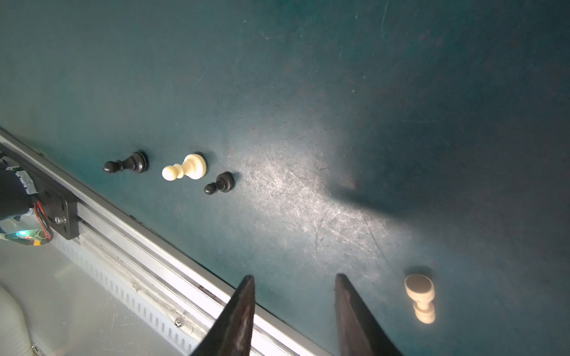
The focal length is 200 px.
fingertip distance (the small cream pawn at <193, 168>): 128 millimetres
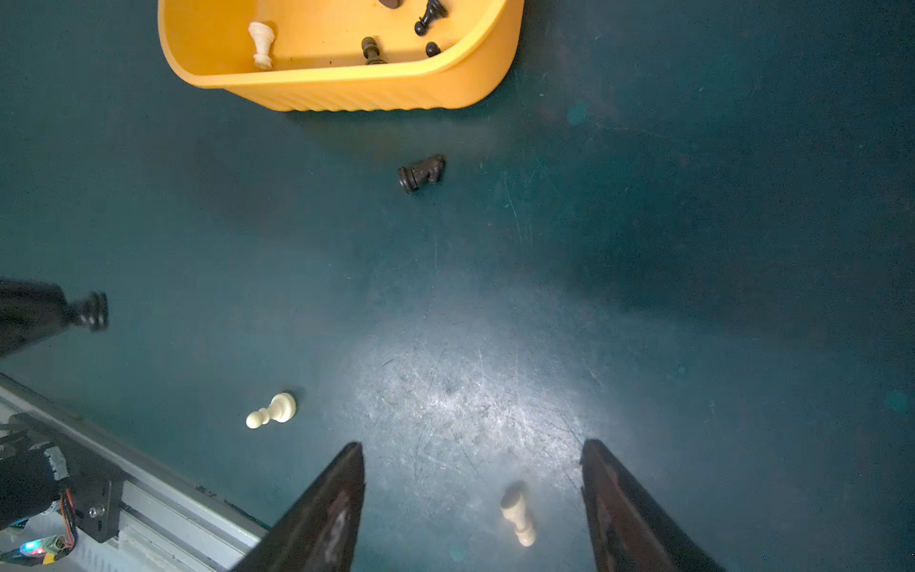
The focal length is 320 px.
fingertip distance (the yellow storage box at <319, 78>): 196 millimetres
